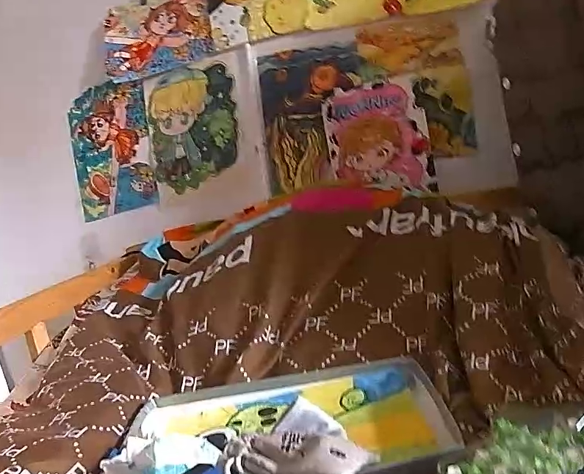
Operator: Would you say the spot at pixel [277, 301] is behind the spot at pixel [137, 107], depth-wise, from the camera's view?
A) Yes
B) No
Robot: B) No
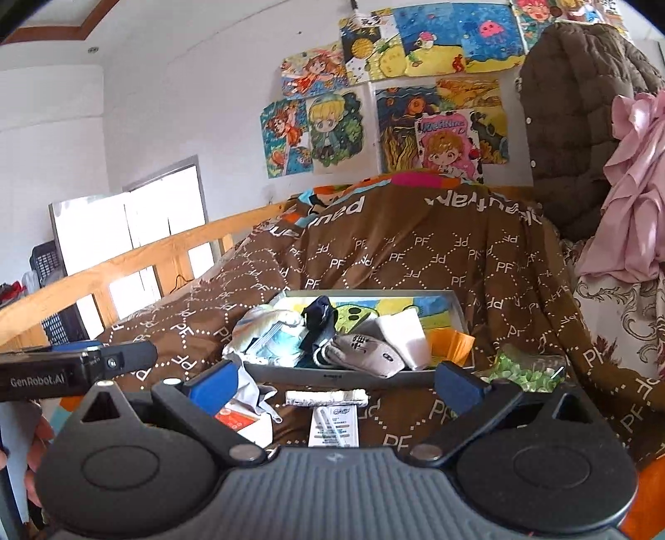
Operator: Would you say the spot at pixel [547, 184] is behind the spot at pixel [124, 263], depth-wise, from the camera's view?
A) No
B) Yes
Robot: B) Yes
